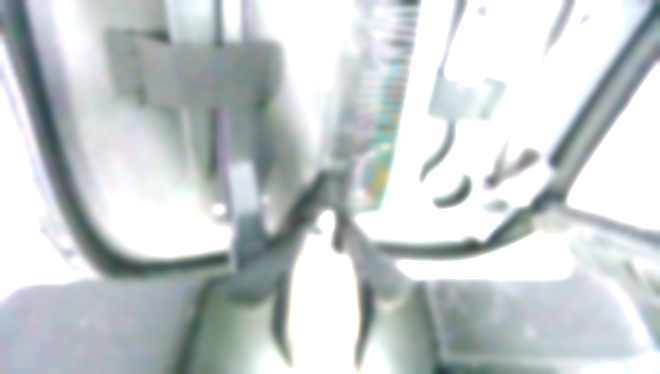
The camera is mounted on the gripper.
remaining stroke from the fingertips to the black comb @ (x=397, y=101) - 1.3 cm
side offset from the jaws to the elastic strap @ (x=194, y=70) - Left 2.9 cm
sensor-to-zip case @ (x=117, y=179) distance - 10.1 cm
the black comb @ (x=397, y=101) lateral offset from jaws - Right 2.6 cm
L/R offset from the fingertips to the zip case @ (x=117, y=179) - Left 6.2 cm
